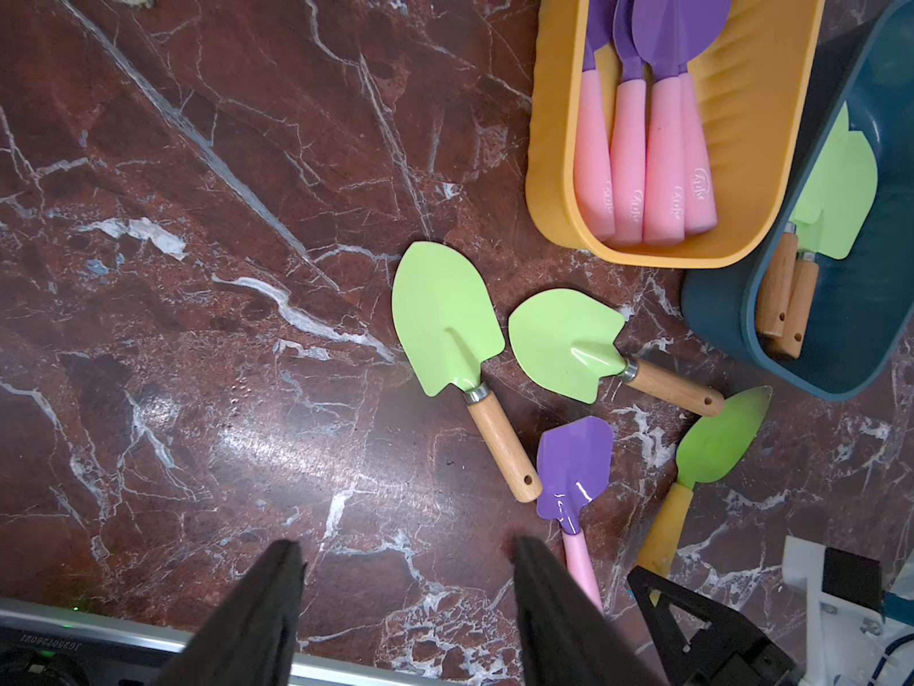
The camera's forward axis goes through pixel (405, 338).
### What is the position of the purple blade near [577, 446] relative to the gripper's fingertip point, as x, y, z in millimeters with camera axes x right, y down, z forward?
(137, 28, 211)

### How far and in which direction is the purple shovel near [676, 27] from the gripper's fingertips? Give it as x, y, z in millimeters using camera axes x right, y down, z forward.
(178, -244, 157)

